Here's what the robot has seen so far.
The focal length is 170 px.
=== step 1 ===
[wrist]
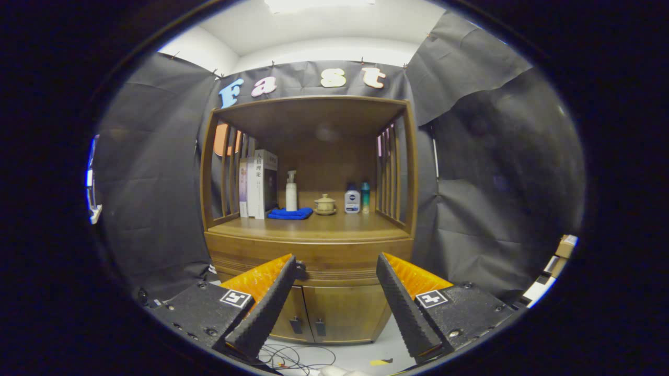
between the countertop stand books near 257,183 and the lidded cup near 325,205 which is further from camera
the lidded cup
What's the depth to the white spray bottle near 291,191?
approx. 663 mm
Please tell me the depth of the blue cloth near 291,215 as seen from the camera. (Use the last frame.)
approx. 554 mm
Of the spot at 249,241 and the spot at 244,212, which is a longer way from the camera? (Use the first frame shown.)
the spot at 244,212
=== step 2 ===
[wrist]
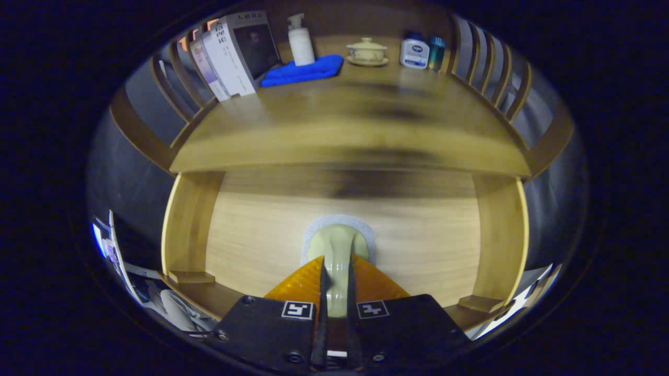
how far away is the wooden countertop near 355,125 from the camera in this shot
approx. 153 mm
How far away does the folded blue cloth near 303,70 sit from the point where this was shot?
approx. 210 mm
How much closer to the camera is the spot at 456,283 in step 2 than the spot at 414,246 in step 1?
752 mm
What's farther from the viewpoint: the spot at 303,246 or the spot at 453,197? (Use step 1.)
the spot at 453,197
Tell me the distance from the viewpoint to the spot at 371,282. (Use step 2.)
approx. 88 mm
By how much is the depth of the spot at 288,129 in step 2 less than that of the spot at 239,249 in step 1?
183 mm
